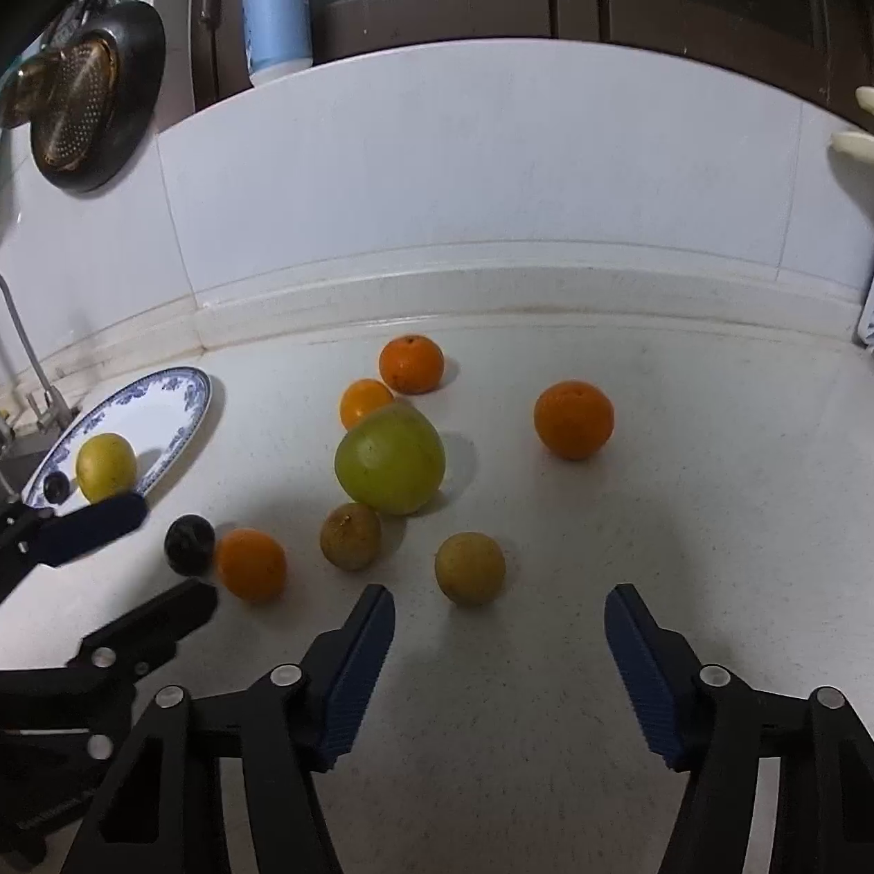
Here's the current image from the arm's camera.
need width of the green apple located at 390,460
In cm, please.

Approximately 4.7 centimeters.

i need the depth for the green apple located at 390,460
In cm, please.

16.8 centimeters from the camera.

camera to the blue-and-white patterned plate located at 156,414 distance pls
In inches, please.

Close to 10.6 inches.

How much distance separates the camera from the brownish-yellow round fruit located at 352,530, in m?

Roughly 0.162 meters from the viewpoint.

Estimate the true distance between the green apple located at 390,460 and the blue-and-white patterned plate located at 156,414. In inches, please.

approx 10.5 inches

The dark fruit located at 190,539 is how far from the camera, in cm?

16.0 centimeters, roughly.

